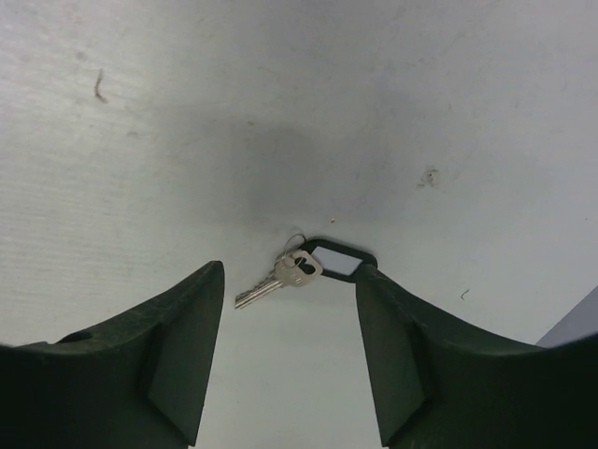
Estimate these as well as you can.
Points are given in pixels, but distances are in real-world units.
- How much is the distance from the spot at pixel 247,433 to the spot at pixel 145,372?
- About 26.5 cm apart.
- Camera distance of the spot at pixel 377,253?
- Somewhere near 20.1 cm.
- Between the spot at pixel 434,367 and the spot at pixel 312,179, which is further from where the shot was taken?
- The spot at pixel 312,179 is further.
- Which lies at the greater depth: the spot at pixel 145,372 or the spot at pixel 247,433?
- The spot at pixel 247,433 sits farther back.
- I'd like the distance from the camera to the spot at pixel 95,186.
- 14.9 cm, roughly.
- Compute the depth of the spot at pixel 569,311 in camera coordinates.
- Roughly 27.1 cm.
